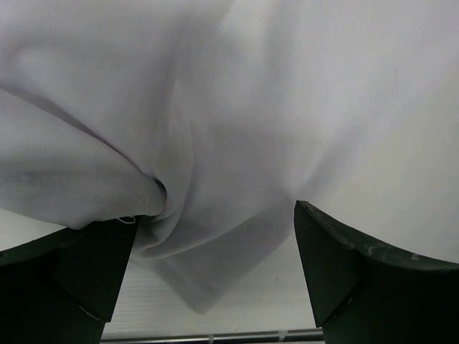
Input: Relative to my fingertips, how far to the side is the cloth seen at (236, 107)?
Output: 1.1 centimeters right
Input: How far must the jaws travel forward to reach the level of the cloth seen at (236, 107)?
A) 0.3 centimeters
B) 3.1 centimeters
C) 1.4 centimeters
D) 0.6 centimeters
Output: B)
